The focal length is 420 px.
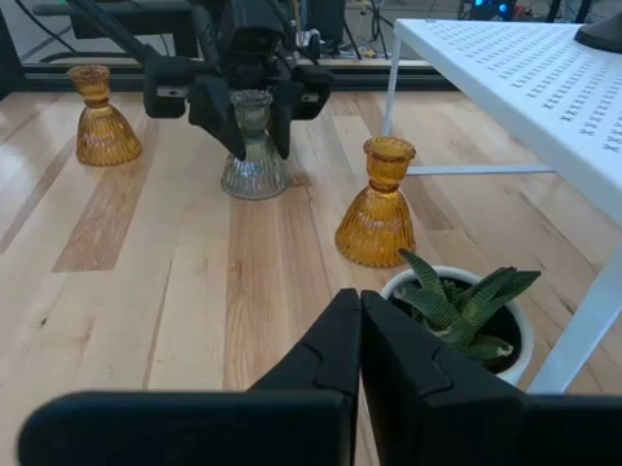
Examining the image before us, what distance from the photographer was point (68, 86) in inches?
24.34

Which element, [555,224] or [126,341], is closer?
[126,341]

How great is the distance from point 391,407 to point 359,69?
0.699 metres

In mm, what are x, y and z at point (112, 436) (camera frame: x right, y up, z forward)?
(-17, -17, 36)

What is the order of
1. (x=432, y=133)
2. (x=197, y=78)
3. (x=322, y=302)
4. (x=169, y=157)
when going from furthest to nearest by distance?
(x=432, y=133) > (x=169, y=157) > (x=197, y=78) > (x=322, y=302)

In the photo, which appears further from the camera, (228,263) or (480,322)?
(228,263)

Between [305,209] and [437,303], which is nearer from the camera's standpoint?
[437,303]

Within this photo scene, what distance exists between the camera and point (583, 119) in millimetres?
198

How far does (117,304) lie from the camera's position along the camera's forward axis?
0.969 ft

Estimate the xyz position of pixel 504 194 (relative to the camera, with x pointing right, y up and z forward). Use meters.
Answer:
(0.204, 0.040, 0.436)

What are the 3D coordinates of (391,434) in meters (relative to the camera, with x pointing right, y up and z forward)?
(0.014, -0.035, 0.073)

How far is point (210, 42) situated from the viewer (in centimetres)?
40.8

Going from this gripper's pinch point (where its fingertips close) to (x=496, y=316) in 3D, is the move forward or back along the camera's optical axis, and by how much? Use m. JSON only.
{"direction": "forward", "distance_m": 0.085}

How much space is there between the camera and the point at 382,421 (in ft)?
0.257

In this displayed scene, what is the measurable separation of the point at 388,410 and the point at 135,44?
65.8cm

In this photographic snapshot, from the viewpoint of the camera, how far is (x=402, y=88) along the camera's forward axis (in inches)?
26.84

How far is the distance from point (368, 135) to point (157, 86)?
0.259 meters

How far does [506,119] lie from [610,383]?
0.182 m

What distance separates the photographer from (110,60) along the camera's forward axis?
2.289 feet

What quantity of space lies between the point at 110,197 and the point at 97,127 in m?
0.094

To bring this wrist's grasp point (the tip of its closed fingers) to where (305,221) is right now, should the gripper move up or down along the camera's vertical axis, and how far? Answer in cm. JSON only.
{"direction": "up", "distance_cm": 2.9}

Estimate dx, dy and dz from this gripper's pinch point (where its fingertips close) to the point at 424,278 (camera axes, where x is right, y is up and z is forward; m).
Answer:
(0.040, -0.003, 0.087)

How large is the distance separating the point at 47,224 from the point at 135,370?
7.43 inches

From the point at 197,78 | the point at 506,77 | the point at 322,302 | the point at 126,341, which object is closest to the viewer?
the point at 506,77

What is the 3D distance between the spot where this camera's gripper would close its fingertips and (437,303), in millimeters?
89

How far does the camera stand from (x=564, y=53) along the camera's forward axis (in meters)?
0.303

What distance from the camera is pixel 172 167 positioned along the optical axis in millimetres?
453
